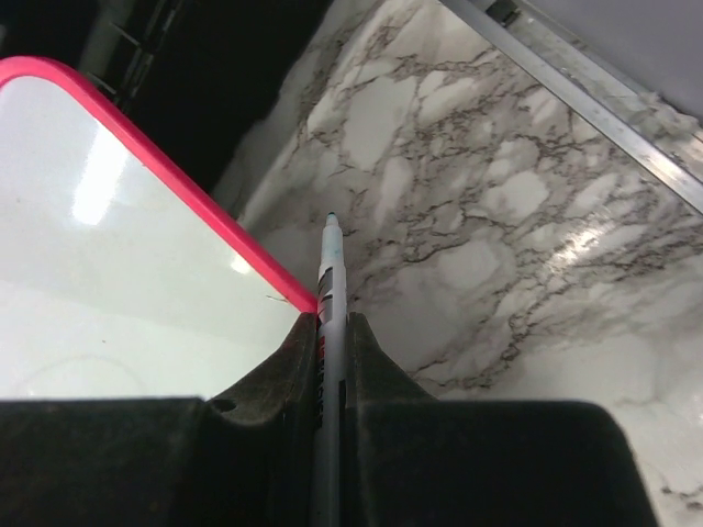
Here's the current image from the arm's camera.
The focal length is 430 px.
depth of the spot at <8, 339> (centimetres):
19
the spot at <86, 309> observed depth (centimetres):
17
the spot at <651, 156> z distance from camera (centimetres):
19
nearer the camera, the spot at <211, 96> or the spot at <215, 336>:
spot at <215, 336>
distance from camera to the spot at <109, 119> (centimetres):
14
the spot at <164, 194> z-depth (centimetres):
14
